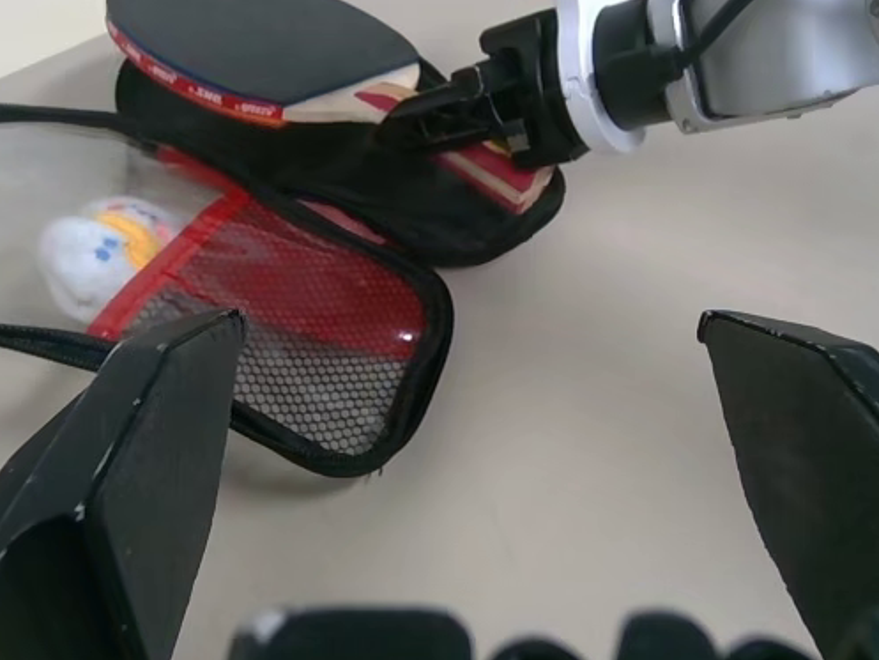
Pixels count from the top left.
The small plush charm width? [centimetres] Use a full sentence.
To grasp the small plush charm, the gripper must open about 5.2 centimetres.
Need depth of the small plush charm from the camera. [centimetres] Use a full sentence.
The z-distance from the camera to the small plush charm is 25.9 centimetres.
